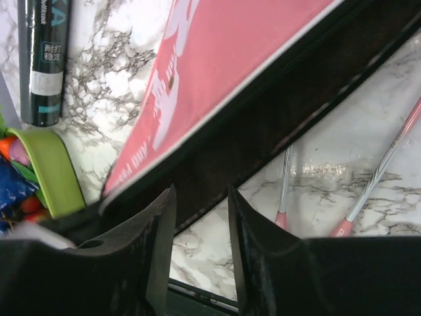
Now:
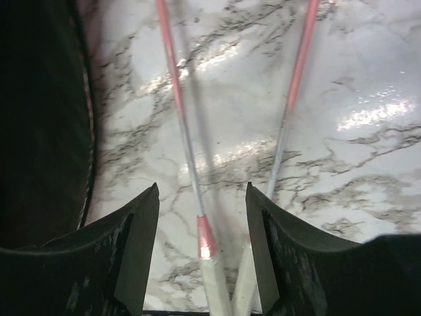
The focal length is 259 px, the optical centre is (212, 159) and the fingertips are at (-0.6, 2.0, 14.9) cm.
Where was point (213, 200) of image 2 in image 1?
[294, 201]
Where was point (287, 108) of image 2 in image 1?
[402, 131]
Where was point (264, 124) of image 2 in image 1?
[370, 140]
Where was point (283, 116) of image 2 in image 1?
[396, 137]
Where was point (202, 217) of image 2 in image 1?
[283, 214]
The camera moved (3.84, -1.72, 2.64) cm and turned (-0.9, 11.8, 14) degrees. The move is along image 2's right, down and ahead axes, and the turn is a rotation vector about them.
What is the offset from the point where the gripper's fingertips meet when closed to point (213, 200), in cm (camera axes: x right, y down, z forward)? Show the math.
Same point in image 1: (294, 201)
Lens distortion: small
Corrected for the turn = (294, 201) rotated by (0.9, -11.8, -14) degrees = (245, 181)
Parallax in x = 245 - 213 = 32 px
Pixels from centre = 245 - 212 = 33 px
Depth = (focal length * move right - pixels from centre * move ahead) / parallax = (259 * 3.84 - 33 * 2.64) / 32 = (994.56 - 87.12) / 32 = 907.44 / 32 = 28.4 cm
Right of the camera = (x - centre x) * depth / focal length = (213 - 212) * 28.4 / 259 = 0.1 cm
Down from the camera = (y - centre y) * depth / focal length = (200 - 159) * 28.4 / 259 = 4.5 cm
From the fingertips = (right, down, depth) - fingertips = (0.1, 4.5, 28.4) - (-0.6, 2.0, 14.9) = (0.7, 2.5, 13.5) cm
Between the fingers? no
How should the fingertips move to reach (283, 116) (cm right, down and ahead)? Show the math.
Same point in image 1: (396, 137)
Lens distortion: small
Corrected for the turn = (396, 137) rotated by (0.9, -11.8, -14) degrees = (316, 102)
Parallax in x = 316 - 283 = 33 px
Pixels from centre = 316 - 212 = 104 px
Depth = (focal length * move right - pixels from centre * move ahead) / parallax = (259 * 3.84 - 104 * 2.64) / 33 = (994.56 - 274.56) / 33 = 720 / 33 = 21.8 cm
Right of the camera = (x - centre x) * depth / focal length = (283 - 212) * 21.8 / 259 = 6.0 cm
Down from the camera = (y - centre y) * depth / focal length = (116 - 159) * 21.8 / 259 = -3.6 cm
From the fingertips = (right, down, depth) - fingertips = (6.0, -3.6, 21.8) - (-0.6, 2.0, 14.9) = (6.6, -5.6, 6.9) cm
Between the fingers? no
